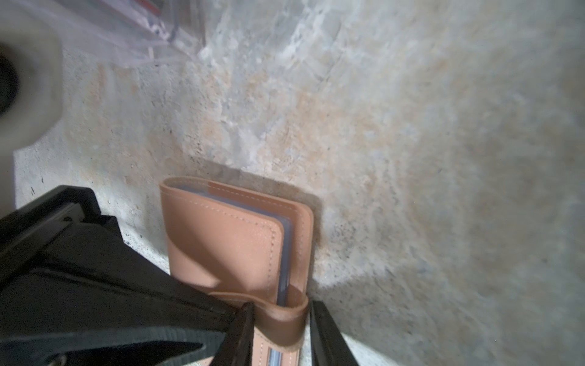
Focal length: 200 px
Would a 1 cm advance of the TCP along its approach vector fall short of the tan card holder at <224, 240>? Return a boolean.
True
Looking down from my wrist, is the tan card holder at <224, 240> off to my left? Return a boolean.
True
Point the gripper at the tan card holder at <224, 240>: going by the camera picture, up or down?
Up
